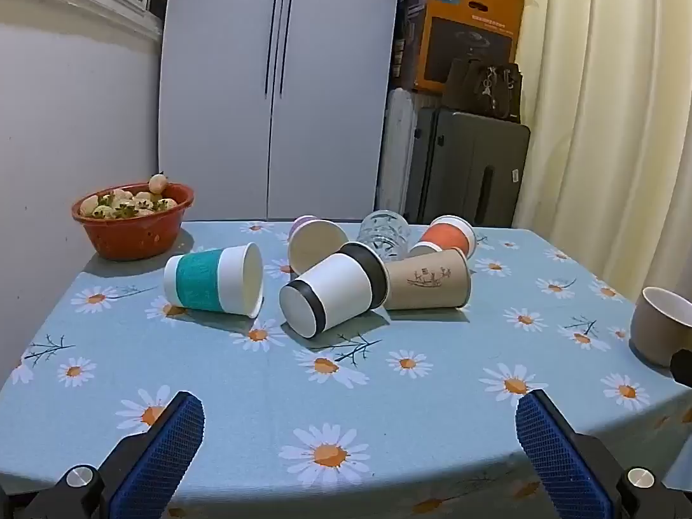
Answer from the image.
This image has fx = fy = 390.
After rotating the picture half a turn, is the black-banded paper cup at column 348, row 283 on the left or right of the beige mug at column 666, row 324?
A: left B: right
B

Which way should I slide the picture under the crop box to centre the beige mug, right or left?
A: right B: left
B

